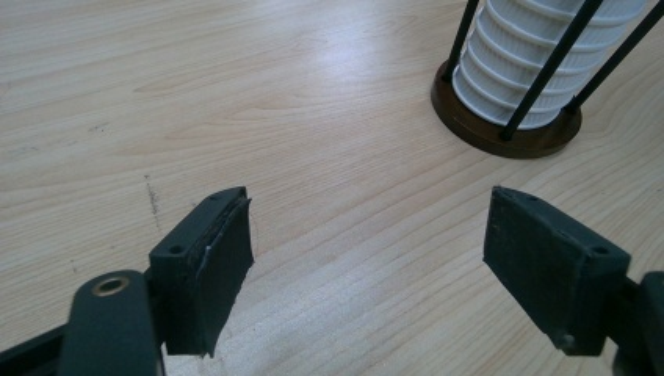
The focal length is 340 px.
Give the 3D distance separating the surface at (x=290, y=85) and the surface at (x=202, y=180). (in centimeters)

10 cm

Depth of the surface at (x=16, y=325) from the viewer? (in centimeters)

15 cm

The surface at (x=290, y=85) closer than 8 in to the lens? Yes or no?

no

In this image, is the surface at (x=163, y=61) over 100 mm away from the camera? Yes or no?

yes

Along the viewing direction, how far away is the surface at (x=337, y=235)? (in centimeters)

19 cm

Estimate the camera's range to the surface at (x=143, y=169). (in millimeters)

205 mm

